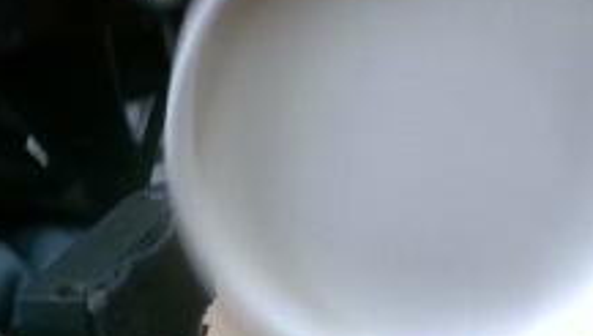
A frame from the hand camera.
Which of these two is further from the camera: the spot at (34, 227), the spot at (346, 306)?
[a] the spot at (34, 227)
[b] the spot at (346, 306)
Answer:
[a]
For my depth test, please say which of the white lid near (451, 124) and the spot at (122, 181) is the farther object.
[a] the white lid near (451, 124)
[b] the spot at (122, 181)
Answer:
[b]
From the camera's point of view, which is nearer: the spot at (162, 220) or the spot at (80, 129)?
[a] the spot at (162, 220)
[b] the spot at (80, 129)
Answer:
[a]
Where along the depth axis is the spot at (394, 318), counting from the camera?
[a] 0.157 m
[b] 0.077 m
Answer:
[b]
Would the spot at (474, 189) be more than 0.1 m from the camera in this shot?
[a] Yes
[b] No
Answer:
[b]
